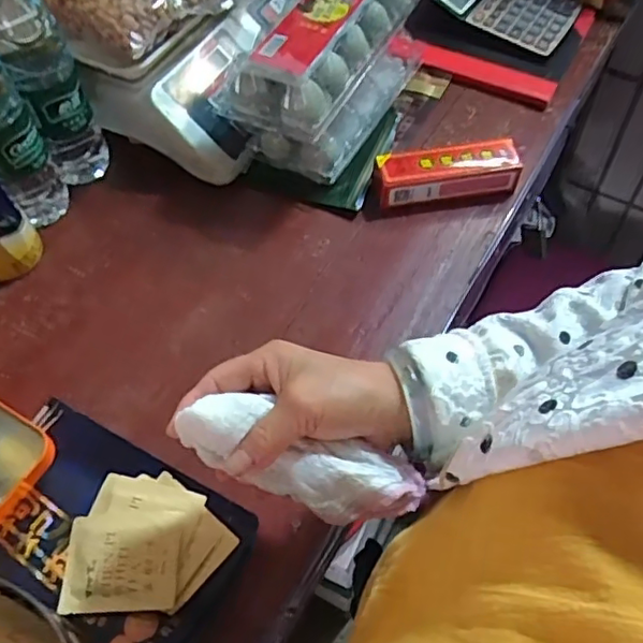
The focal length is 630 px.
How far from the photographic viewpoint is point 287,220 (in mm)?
577

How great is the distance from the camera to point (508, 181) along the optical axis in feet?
1.83

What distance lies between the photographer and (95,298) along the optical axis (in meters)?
0.54

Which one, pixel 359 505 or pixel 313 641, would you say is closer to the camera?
pixel 359 505

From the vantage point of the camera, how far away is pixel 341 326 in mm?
525

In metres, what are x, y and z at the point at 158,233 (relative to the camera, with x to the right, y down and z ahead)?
(-0.147, -0.079, 0.576)

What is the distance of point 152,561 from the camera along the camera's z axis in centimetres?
41.2

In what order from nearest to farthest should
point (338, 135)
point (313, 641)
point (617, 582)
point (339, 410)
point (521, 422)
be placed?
point (617, 582) < point (521, 422) < point (339, 410) < point (338, 135) < point (313, 641)

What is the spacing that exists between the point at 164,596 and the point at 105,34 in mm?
436

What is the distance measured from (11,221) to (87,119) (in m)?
0.12

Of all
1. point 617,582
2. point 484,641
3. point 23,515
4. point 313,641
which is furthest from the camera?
point 313,641

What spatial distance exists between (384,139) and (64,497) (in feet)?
1.33

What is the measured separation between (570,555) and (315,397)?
0.515 feet

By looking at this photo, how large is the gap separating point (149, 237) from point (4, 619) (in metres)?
0.32

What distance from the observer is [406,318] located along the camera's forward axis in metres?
0.53

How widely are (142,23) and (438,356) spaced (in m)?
0.38

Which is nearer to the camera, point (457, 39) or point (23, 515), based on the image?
point (23, 515)

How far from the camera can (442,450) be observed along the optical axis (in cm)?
36.1

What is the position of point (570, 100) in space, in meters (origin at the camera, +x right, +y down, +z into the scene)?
(0.245, -0.217, 0.615)

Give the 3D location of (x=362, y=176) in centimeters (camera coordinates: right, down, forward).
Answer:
(3.8, -13.4, 58.6)

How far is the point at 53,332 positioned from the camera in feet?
1.74

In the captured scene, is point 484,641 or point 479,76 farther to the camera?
point 479,76

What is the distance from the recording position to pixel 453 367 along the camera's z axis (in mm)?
348
